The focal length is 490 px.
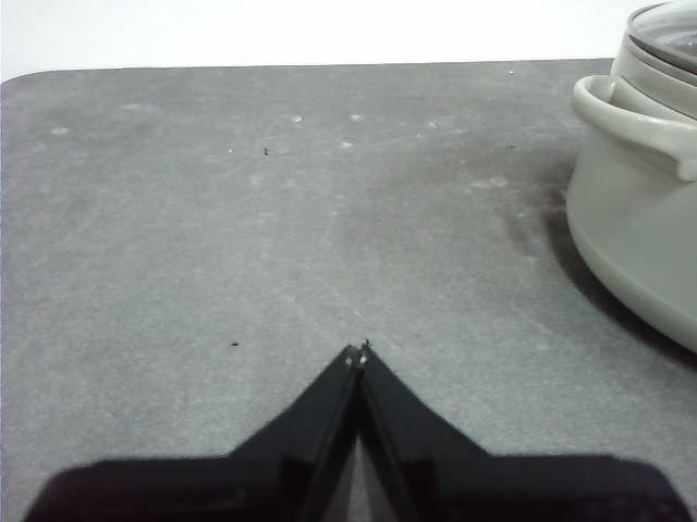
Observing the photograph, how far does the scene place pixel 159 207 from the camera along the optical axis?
1.238 ft

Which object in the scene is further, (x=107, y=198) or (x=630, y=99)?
(x=107, y=198)

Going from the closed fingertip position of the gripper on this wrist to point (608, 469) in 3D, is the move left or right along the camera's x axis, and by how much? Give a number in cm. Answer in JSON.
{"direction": "right", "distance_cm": 2.8}

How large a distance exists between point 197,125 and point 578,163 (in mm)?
365

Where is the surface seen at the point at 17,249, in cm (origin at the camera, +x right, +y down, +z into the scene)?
(-22.7, -0.8, 33.3)

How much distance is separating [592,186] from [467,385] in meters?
0.136

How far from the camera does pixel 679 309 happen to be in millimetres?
237

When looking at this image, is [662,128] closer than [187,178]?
Yes

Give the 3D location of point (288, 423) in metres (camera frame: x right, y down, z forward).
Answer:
(-0.012, 0.029, 0.089)

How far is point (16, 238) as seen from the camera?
1.128 ft

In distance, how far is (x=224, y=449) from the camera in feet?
0.718

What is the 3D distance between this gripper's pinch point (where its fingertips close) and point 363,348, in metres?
0.124

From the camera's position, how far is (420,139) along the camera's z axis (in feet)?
1.589

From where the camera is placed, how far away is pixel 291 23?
650 mm

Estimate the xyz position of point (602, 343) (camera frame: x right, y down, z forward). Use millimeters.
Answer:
(134, 45, 272)

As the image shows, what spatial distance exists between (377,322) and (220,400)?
0.309 ft

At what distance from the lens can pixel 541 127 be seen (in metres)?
0.508

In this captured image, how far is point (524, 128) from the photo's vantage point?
1.658ft

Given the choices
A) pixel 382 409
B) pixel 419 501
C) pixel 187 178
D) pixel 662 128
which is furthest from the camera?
pixel 187 178

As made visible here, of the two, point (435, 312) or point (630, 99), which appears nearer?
point (630, 99)

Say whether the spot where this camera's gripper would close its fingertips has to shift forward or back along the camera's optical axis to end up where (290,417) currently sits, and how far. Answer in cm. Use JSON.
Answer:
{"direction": "back", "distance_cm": 4.1}

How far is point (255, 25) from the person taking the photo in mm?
647

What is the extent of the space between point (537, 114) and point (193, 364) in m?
0.448

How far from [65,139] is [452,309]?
1.326 ft

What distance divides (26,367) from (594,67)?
2.340 feet

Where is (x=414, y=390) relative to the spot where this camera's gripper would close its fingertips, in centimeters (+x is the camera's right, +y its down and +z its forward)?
(2.9, 3.7, 11.2)

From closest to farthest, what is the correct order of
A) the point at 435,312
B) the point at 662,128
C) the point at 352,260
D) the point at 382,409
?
the point at 382,409
the point at 662,128
the point at 435,312
the point at 352,260
